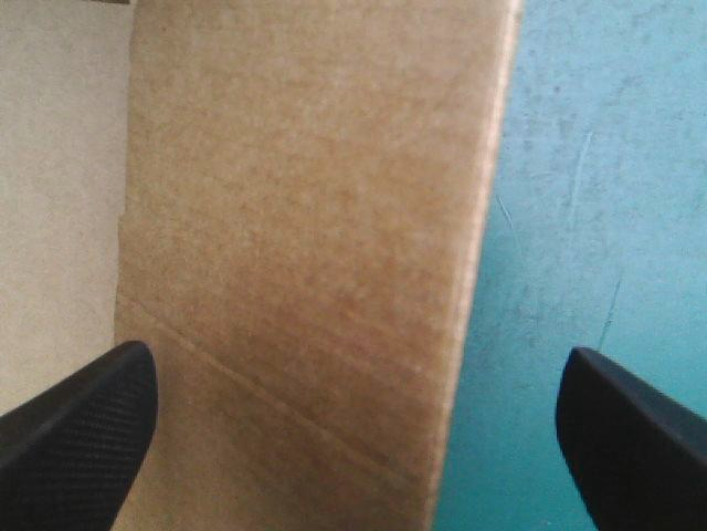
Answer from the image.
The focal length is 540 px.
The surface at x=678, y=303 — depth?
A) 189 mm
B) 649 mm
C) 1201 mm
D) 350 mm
A)
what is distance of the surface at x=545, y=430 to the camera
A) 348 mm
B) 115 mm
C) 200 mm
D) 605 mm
C)
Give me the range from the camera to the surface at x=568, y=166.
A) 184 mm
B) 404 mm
A)
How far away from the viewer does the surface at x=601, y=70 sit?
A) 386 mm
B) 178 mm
B)
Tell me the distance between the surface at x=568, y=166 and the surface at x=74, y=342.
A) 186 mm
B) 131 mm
A)
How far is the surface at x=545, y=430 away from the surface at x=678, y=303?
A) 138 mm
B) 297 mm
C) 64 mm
C)
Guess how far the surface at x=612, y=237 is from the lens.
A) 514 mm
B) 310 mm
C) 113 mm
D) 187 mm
D)
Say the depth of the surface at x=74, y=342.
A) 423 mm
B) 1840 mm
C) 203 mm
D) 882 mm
C)
